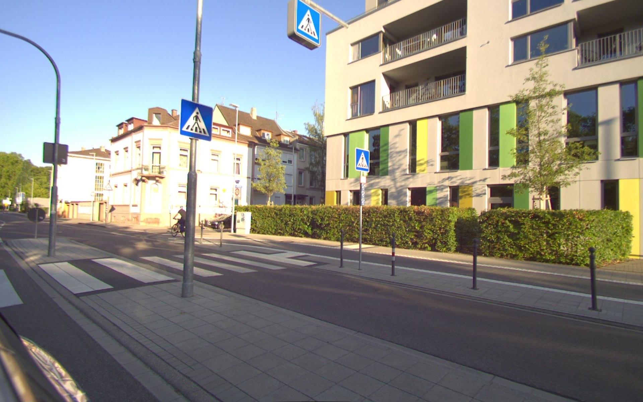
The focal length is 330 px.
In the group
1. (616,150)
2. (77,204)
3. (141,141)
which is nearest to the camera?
(616,150)

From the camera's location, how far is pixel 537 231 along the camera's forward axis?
36.0 ft

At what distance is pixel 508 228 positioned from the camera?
11.6 meters

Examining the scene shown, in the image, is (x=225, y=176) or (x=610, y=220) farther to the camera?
(x=225, y=176)

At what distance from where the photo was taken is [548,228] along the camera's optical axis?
10801mm

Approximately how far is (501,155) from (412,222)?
18.7ft

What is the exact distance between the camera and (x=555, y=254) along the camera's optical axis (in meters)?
11.3

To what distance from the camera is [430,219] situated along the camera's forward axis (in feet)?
45.5

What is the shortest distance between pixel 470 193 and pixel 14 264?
17.4 m

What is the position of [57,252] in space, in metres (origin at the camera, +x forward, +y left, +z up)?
(10.56, 8.18, -1.63)

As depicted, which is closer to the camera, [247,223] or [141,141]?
[247,223]

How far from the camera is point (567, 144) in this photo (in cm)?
1175

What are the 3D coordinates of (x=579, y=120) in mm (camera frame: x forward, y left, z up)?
(15828, -12446, 3670)

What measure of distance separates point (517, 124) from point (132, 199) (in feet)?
111

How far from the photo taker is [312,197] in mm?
51594

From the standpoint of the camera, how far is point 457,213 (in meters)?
13.2

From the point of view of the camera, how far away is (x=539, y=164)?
14.6m

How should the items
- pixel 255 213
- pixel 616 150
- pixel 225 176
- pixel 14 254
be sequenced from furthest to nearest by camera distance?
pixel 225 176 > pixel 255 213 > pixel 616 150 > pixel 14 254

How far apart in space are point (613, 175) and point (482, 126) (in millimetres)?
5401

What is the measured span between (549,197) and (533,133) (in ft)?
12.2

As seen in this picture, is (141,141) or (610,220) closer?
(610,220)

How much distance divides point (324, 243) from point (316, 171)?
121 ft

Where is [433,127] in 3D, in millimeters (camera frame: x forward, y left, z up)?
(18010, -6295, 3793)
